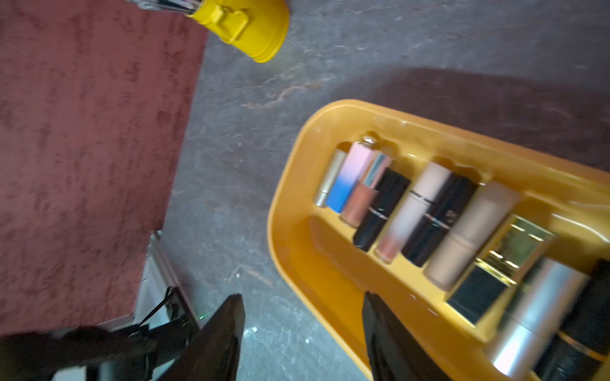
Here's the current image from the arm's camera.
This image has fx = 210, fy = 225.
In the pointing direction, the distance still to close between the jaws and the glossy orange storage box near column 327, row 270 is 11 centimeters.
Your fingertips get to the lipstick near column 392, row 185 if you move the hand 8 centimeters to the right, 0 centimeters up and 11 centimeters forward.
Laterally, the glossy orange storage box lies away from the gripper tips by 3 centimeters to the right.
